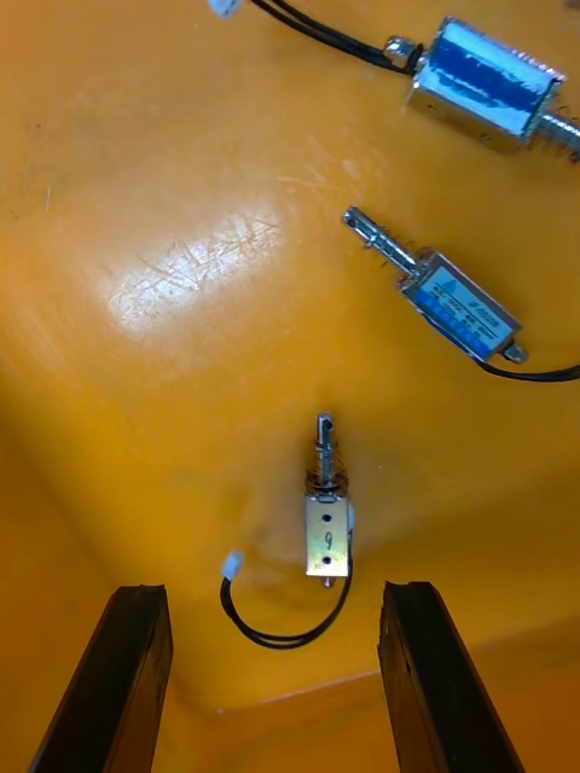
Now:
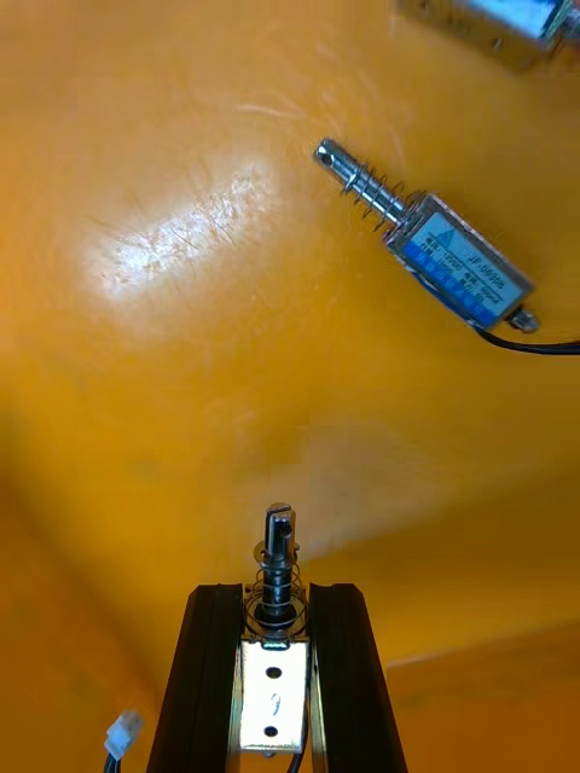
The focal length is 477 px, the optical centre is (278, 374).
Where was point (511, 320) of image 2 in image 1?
[504, 353]
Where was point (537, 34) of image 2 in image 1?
[517, 133]
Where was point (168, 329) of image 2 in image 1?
[211, 359]
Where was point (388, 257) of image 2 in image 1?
[401, 301]
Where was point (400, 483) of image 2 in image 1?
[411, 494]
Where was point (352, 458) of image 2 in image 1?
[369, 471]
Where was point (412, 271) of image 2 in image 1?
[422, 312]
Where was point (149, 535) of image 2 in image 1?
[185, 543]
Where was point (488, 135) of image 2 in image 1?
[482, 203]
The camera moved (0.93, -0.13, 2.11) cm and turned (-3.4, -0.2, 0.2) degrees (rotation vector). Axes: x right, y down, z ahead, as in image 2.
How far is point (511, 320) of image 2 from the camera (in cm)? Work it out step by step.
Same point in image 1: (504, 353)
Lens distortion: small
With the camera's turn undone = (504, 353) rotated by (3.4, 0.2, -0.2) degrees = (507, 324)
Parallax in x = 507 - 511 = -4 px, too small to triangulate
Depth ≈ 10.7 cm
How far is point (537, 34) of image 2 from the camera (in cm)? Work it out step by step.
Same point in image 1: (517, 133)
Lens distortion: too large to triangulate
Depth ≈ 8.3 cm
